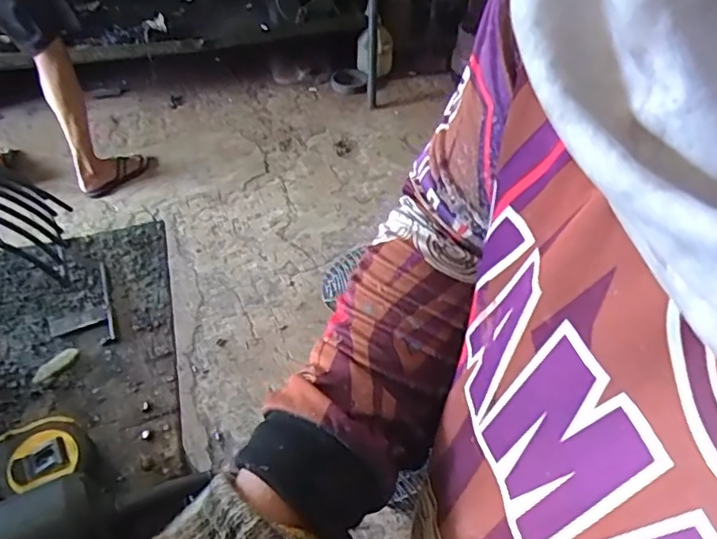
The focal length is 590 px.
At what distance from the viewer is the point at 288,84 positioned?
244.1 cm

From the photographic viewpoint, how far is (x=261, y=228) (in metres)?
1.86

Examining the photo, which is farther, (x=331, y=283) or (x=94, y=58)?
(x=94, y=58)

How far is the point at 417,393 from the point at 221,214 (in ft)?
5.43

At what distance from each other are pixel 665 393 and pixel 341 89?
2.37 metres

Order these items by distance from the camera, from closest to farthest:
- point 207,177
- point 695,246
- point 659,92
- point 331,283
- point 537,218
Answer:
1. point 695,246
2. point 659,92
3. point 537,218
4. point 331,283
5. point 207,177

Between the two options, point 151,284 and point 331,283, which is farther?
point 331,283

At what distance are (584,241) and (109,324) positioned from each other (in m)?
0.37

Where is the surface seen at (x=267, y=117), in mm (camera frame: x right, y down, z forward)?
(-357, -595, 2304)

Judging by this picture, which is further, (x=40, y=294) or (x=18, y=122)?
(x=18, y=122)

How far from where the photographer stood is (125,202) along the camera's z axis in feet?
6.22

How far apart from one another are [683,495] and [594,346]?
0.05m

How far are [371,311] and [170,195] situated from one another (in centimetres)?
173.7

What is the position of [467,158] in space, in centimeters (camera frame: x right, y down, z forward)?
(5.5, -5.6, 29.8)

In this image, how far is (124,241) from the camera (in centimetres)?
51.6

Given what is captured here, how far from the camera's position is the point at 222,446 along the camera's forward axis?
1.38 metres

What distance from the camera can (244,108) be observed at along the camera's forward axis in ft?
7.63

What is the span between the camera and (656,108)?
0.15 m

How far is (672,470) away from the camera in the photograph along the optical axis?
0.606ft

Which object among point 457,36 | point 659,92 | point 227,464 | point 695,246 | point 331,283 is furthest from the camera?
point 457,36

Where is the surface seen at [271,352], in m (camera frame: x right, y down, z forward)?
(-0.227, 0.216, 1.525)

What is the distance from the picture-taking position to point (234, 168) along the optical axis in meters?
2.04

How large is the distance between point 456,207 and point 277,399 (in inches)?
5.41
